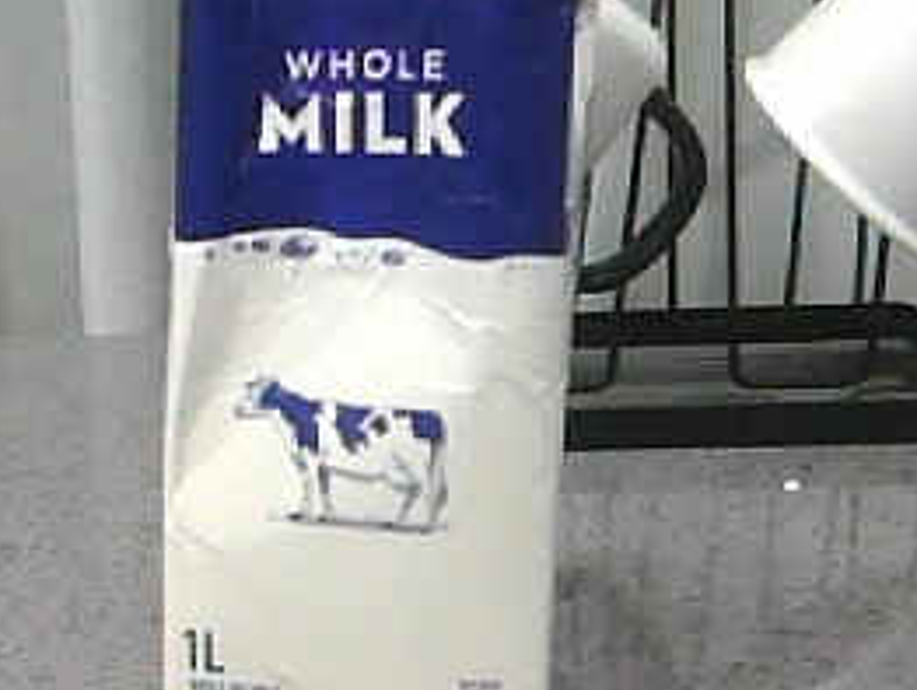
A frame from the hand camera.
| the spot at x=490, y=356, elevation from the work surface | 9.5 cm |
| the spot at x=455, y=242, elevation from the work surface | 11.5 cm |
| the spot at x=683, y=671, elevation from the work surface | 0.0 cm |
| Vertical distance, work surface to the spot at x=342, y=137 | 13.2 cm |
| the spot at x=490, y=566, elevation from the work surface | 5.6 cm |
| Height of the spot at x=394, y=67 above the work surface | 14.3 cm |
